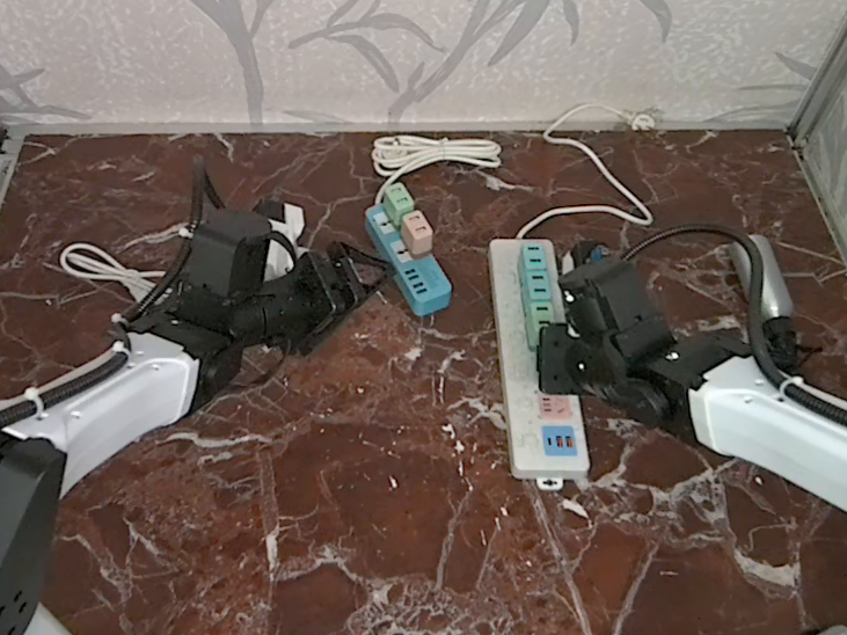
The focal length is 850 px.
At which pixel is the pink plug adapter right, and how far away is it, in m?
(417, 232), 1.036 m
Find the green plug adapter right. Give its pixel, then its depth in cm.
(399, 203), 106.4 cm
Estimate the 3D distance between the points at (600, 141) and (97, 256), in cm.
71.8
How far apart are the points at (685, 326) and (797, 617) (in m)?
0.332
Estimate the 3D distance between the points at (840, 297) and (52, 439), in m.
0.972
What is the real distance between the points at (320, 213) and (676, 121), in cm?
56.5
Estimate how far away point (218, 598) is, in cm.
84.0
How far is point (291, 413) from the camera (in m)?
0.969
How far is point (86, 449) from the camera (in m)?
0.536
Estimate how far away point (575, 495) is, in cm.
90.8
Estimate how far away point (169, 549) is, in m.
0.870
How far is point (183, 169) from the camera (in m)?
1.209
